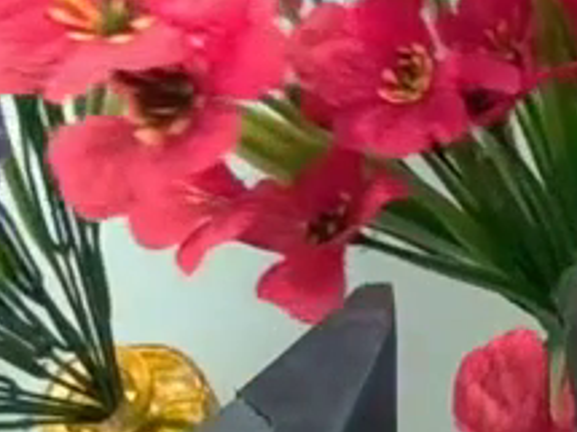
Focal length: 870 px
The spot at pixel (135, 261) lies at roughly 513 mm from the camera.
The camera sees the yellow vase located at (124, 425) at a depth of 355 mm.
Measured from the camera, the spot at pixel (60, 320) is 311 mm away.
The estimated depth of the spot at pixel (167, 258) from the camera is 508 mm.
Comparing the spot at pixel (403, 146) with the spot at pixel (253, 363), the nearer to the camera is the spot at pixel (403, 146).
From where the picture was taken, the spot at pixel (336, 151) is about 153 mm away.
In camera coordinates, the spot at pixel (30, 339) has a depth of 295 mm.
